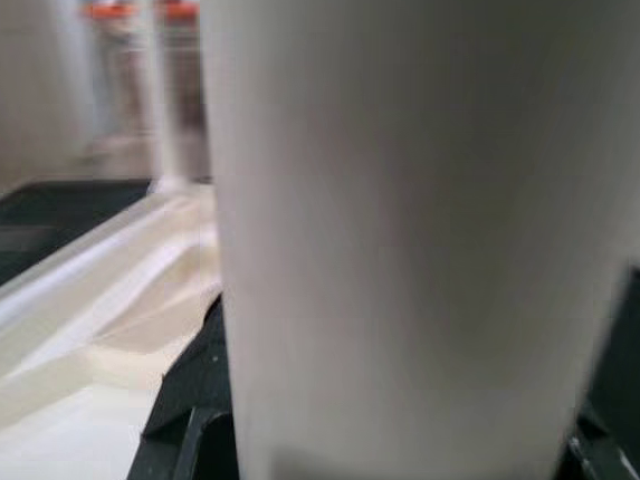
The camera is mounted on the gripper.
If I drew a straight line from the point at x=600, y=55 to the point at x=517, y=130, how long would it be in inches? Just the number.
0.4
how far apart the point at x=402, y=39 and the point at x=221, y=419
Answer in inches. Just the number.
2.1
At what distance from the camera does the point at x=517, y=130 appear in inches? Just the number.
1.7
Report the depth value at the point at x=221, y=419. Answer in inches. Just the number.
2.5
